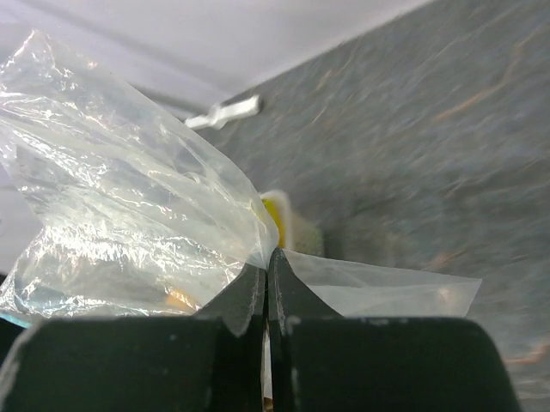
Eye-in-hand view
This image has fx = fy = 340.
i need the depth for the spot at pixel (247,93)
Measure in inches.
31.0 in
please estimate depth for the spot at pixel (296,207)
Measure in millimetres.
574 mm
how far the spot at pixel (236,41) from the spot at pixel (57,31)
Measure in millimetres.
390 mm
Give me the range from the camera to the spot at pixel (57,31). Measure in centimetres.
69.1 cm
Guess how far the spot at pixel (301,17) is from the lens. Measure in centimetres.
53.5 cm
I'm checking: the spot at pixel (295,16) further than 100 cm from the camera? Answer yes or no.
No
